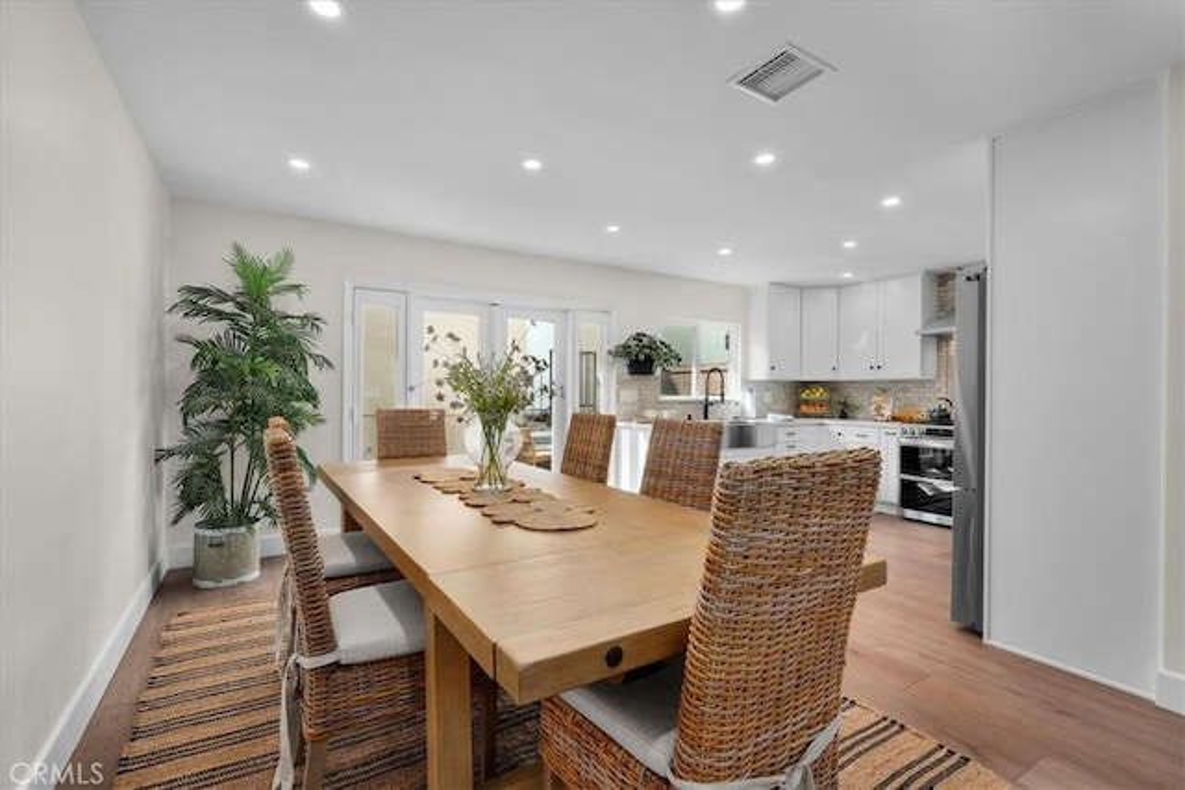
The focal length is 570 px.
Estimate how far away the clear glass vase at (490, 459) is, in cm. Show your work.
Endpoints: (479, 419), (479, 490)
Physical size ≈ 27.1 cm
Apparent size = 490 - 419 = 71 px
Distance = focal length × physical size / apparent size = 570 × 27.1 / 71 = 217.6 cm
